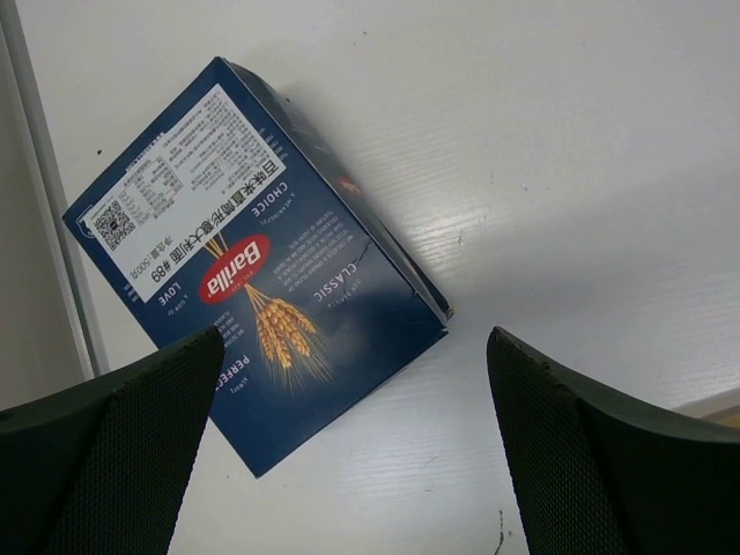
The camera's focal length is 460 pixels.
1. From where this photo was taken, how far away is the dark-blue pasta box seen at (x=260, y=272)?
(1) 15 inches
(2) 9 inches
(2) 9 inches
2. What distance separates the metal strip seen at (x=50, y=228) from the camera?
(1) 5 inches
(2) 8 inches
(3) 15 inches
(3) 15 inches
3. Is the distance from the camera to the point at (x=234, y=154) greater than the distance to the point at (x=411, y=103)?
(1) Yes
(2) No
(2) No
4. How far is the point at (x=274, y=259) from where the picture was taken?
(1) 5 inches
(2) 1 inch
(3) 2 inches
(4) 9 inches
(4) 9 inches
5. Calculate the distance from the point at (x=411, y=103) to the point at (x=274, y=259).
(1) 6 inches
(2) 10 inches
(1) 6 inches
